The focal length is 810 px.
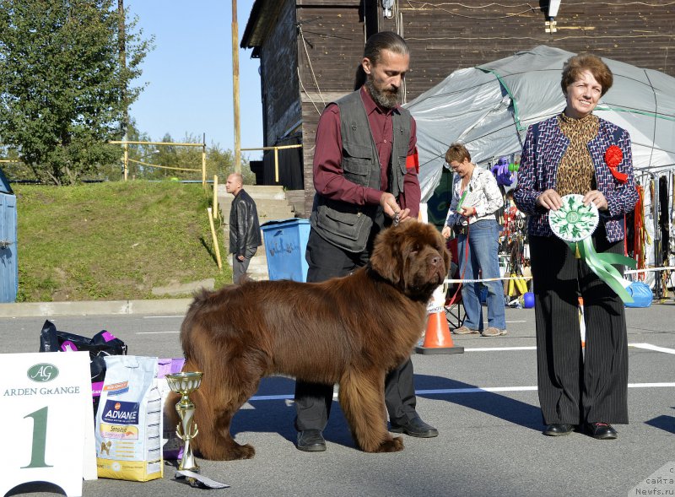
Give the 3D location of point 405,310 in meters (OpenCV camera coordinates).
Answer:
(0.38, 0.35, 4.46)

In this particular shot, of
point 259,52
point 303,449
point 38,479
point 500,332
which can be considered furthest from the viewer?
point 259,52

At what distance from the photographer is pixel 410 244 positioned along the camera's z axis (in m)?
4.41

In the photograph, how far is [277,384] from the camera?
6.95 metres

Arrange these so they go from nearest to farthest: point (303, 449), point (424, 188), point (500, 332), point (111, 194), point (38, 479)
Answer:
point (38, 479) → point (303, 449) → point (500, 332) → point (424, 188) → point (111, 194)

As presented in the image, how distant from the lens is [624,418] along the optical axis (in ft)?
15.8

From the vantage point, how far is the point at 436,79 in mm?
22625

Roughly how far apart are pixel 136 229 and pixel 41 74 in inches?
271

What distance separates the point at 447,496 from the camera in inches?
148

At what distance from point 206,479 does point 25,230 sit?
17.5 m

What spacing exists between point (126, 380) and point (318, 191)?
1592 millimetres

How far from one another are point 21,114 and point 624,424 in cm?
2204

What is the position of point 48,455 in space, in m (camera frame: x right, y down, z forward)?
(-1.39, 1.00, 3.88)

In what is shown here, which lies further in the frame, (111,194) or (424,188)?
(111,194)

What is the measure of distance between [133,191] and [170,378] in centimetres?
1998

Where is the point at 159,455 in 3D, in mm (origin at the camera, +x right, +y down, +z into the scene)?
(-930, 1077, 4203)

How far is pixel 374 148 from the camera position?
4930mm

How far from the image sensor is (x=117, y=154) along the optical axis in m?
25.1

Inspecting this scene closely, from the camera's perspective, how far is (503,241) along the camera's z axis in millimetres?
15258

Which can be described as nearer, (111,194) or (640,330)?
(640,330)

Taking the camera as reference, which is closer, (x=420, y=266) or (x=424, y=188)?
(x=420, y=266)

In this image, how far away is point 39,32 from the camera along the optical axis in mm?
23625

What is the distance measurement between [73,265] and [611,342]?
575 inches
